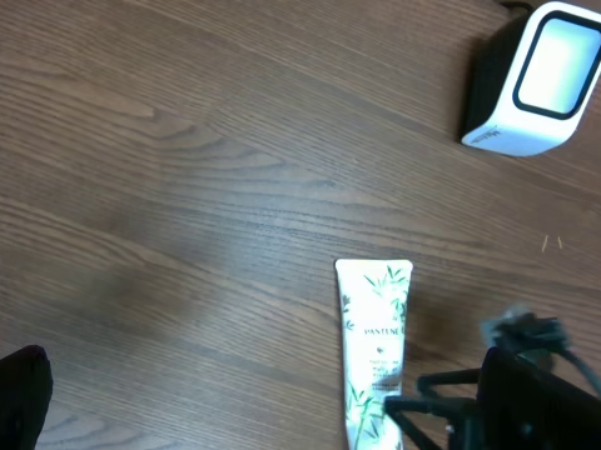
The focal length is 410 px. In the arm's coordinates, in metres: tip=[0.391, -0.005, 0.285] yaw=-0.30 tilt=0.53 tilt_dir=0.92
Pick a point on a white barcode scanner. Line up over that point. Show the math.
White barcode scanner: at (539, 63)
Going straight down, the gripper lands at: (195, 273)
Offset right in the image ≈ 0.297 m
Offset up in the image ≈ 0.191 m
Image right, in the arm's axes = (cos(yaw), sin(yaw)) = (cos(-0.30), sin(-0.30)) = (0.955, -0.296)
Image up, in the arm's axes = (-sin(yaw), cos(yaw)) = (0.296, 0.955)
Move = offset right × image right + offset up × image up = 0.297 × (0.955, -0.296) + 0.191 × (0.296, 0.955) = (0.340, 0.094) m
Goal = tip + move = (0.391, -0.005) + (0.340, 0.094) = (0.731, 0.089) m
Distance to move = √(0.340² + 0.094²) = 0.353 m
Lined up before moving (within 0.02 m)? 0.353 ≥ 0.02, so no
